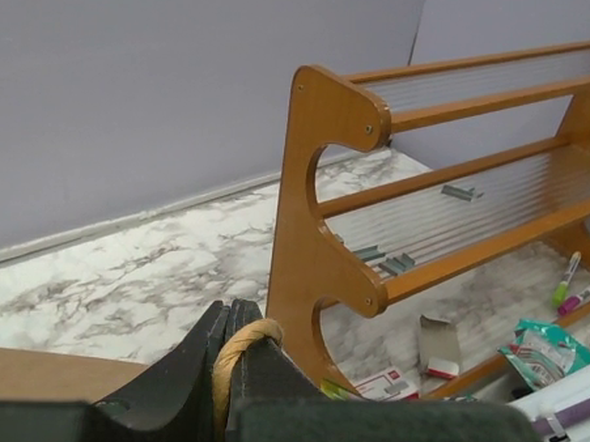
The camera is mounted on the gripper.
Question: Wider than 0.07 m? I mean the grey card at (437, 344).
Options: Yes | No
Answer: No

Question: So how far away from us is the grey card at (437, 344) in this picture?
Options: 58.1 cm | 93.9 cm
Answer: 58.1 cm

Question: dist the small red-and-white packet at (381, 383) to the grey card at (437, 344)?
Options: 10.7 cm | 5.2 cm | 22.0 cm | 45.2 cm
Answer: 10.7 cm

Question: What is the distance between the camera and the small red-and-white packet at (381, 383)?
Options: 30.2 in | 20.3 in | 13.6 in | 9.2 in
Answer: 20.3 in

